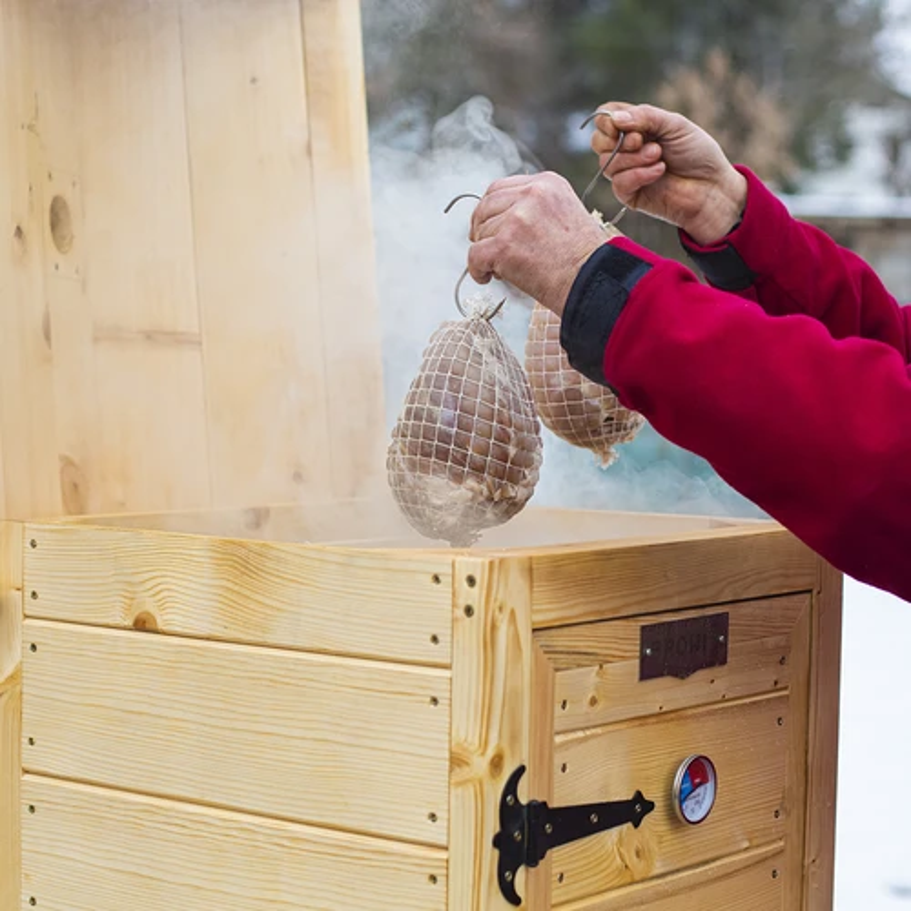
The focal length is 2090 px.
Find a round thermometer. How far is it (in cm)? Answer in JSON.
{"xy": [695, 789], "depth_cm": 179.1}
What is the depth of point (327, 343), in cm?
241.6
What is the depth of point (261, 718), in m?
1.72
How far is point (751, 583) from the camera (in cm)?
187.5
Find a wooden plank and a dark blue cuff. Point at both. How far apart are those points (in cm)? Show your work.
Wooden plank: pixel (241, 729), depth: about 173.5 cm
Dark blue cuff: pixel (598, 307), depth: about 162.4 cm
Offset in the image plane: about 44.9 cm
Depth offset = 173.5 - 162.4 = 11.1 cm
Distance = sqrt(offset in the image plane^2 + depth offset^2) = sqrt(44.9^2 + 11.1^2) = 46.3 cm
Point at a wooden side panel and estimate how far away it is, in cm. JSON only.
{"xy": [241, 591], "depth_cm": 173.8}
